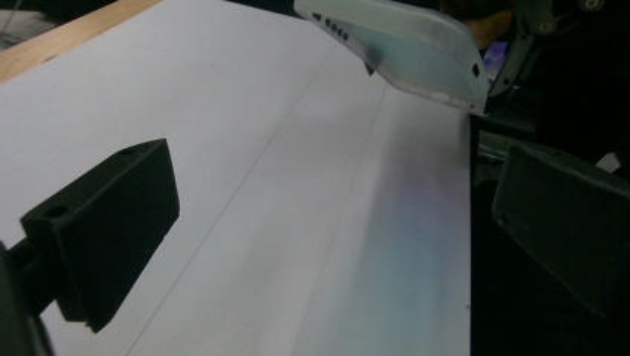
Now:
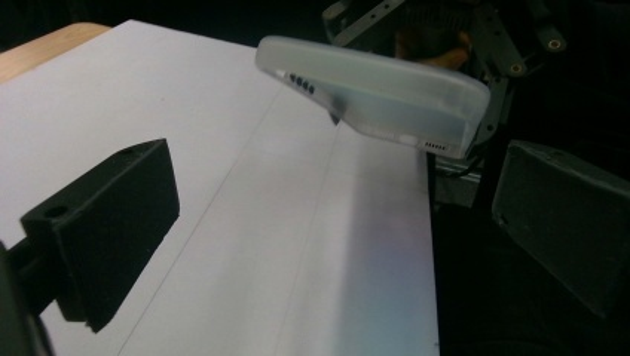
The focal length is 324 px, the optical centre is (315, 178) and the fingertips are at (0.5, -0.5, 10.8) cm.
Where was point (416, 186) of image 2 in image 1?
[458, 154]
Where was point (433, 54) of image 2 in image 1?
[480, 14]
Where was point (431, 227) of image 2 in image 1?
[470, 202]
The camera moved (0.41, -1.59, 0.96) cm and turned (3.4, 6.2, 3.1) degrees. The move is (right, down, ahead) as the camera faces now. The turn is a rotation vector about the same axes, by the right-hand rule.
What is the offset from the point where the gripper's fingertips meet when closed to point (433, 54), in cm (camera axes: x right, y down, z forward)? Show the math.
In image 1: (480, 14)
Lens distortion: small, but the point shifts too little to triangulate reliably
Depth by eye ≈ 25.2 cm
Right of the camera ≈ 9.3 cm
Down from the camera ≈ -9.8 cm
From the fingertips = (right, down, depth) − fingertips = (9.3, -9.8, 25.2) − (0.5, -0.5, 10.8) = (8.8, -9.3, 14.4) cm
If I closed now, would that point be between the fingertips? no
